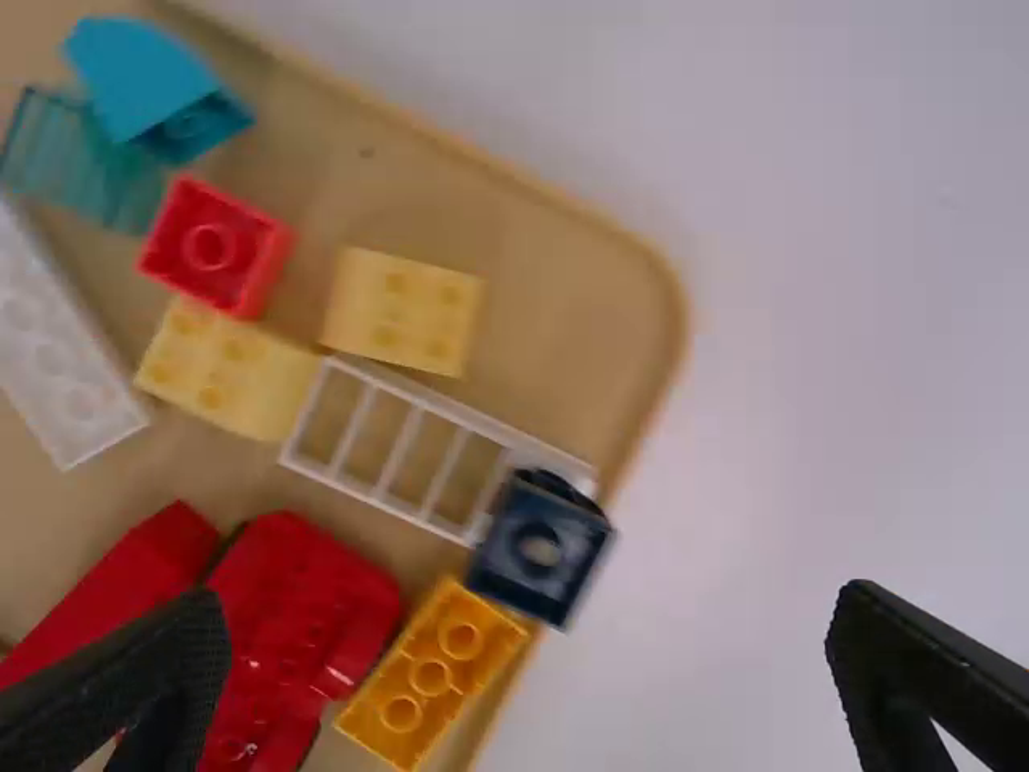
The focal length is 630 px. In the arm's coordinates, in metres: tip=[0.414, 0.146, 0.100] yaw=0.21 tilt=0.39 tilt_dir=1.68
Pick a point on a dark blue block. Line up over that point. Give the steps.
Dark blue block: at (541, 547)
Going straight down, the gripper lands at: (519, 496)
Gap right in the picture ≈ 0.006 m
Gap up in the picture ≈ -0.015 m
Picture right, in the arm's axes = (cos(yaw), sin(yaw)) = (cos(0.21), sin(0.21)) = (0.978, 0.208)
Picture up, in the arm's axes = (-sin(yaw), cos(yaw)) = (-0.208, 0.978)
Move = gap right * picture right + gap up * picture up = 0.006 * (0.978, 0.208) + (-0.015) * (-0.208, 0.978) = (0.009, -0.013) m
New position = tip + move = (0.414, 0.146) + (0.009, -0.013) = (0.423, 0.133) m
Length of the move = sqrt(0.009^2 + (-0.013)^2) = 0.016 m
Lined up before moving (within 0.02 m)? 0.016 < 0.02, so yes
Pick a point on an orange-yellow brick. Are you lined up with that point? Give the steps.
Orange-yellow brick: at (430, 673)
Going straight down, the gripper lands at: (519, 496)
Gap right in the picture ≈ -0.029 m
Gap up in the picture ≈ -0.066 m
Picture right, in the arm's axes = (cos(yaw), sin(yaw)) = (cos(0.21), sin(0.21)) = (0.978, 0.208)
Picture up, in the arm's axes = (-sin(yaw), cos(yaw)) = (-0.208, 0.978)
Move = gap right * picture right + gap up * picture up = -0.029 * (0.978, 0.208) + (-0.066) * (-0.208, 0.978) = (-0.015, -0.071) m
New position = tip + move = (0.414, 0.146) + (-0.015, -0.071) = (0.399, 0.075) m
Length of the move = sqrt((-0.015)^2 + (-0.071)^2) = 0.073 m
Lined up (within 0.02 m)? 0.073 >= 0.02, so no
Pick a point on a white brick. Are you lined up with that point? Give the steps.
White brick: at (61, 338)
Going straight down, the gripper lands at: (519, 496)
Gap right in the picture ≈ -0.145 m
Gap up in the picture ≈ 0.044 m
Picture right, in the arm's axes = (cos(yaw), sin(yaw)) = (cos(0.21), sin(0.21)) = (0.978, 0.208)
Picture up, in the arm's axes = (-sin(yaw), cos(yaw)) = (-0.208, 0.978)
Move = gap right * picture right + gap up * picture up = -0.145 * (0.978, 0.208) + 0.044 * (-0.208, 0.978) = (-0.151, 0.013) m
New position = tip + move = (0.414, 0.146) + (-0.151, 0.013) = (0.263, 0.159) m
Length of the move = sqrt((-0.151)^2 + 0.013^2) = 0.152 m
Lined up (within 0.02 m)? 0.152 >= 0.02, so no
